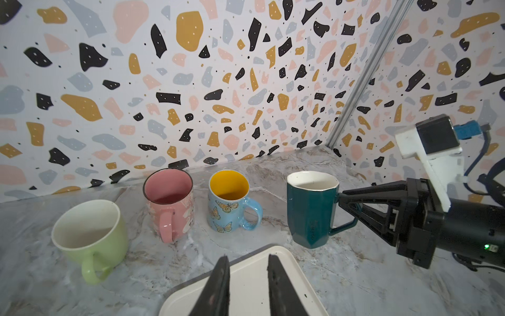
1. If the pale green ceramic mug near 109,246 were nudged slightly to the right from the camera's view, would the pale green ceramic mug near 109,246 and the dark teal faceted ceramic mug near 311,211 end up closer together or further apart?
closer together
2. If the gripper sweeps from the far right of the camera view to the far left, does it pass the dark teal faceted ceramic mug near 311,211 before or after passing its current position?
before
